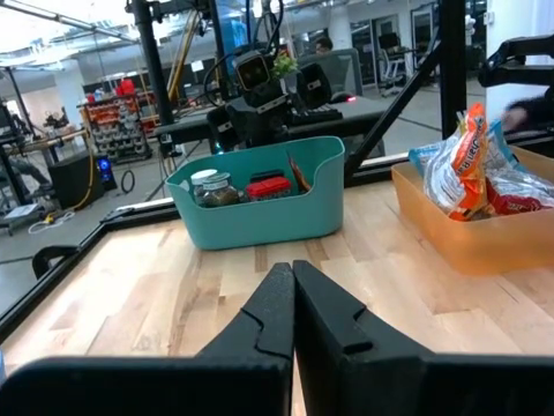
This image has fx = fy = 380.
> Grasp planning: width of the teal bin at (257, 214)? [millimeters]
It measures about 250 millimeters.
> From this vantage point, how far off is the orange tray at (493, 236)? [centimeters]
That's 37.2 centimeters.
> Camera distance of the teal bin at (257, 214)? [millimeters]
Close to 539 millimeters.
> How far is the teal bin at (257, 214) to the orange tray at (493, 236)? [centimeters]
Around 28.9 centimeters, point to point.
